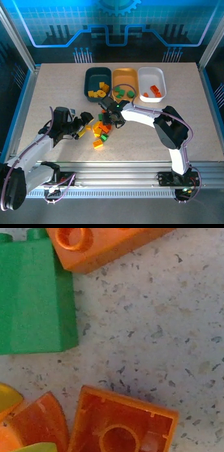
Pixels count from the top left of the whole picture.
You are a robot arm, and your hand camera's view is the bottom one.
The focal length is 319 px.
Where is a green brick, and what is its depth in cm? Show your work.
Position in the image: (22, 301)
Opposite edges: (18, 241), (29, 353)
Size in the image = sqrt((29 - 18)**2 + (353 - 241)**2) = 113 px
Physical size ~ 3.8 cm
Distance = focal length * physical size / size in the image = 319 * 3.8 / 113 = 10.7 cm
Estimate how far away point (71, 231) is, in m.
0.097
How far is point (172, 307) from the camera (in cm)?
11.5
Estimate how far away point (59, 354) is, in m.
0.124
